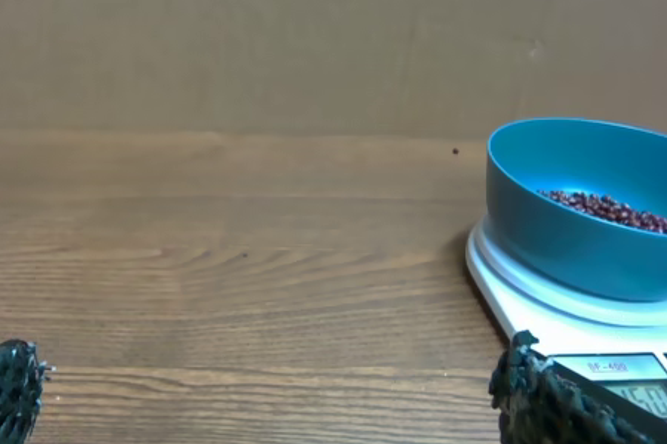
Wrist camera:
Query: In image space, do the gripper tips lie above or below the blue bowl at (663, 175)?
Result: below
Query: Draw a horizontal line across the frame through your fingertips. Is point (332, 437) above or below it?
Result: below
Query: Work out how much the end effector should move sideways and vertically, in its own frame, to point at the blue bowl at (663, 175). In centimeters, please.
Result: 29.9 to the right and 7.3 down
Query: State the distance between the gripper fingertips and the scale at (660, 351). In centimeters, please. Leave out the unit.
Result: 31.0
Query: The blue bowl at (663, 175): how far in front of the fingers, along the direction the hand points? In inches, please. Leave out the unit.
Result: 10.5
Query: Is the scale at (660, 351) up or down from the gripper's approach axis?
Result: down
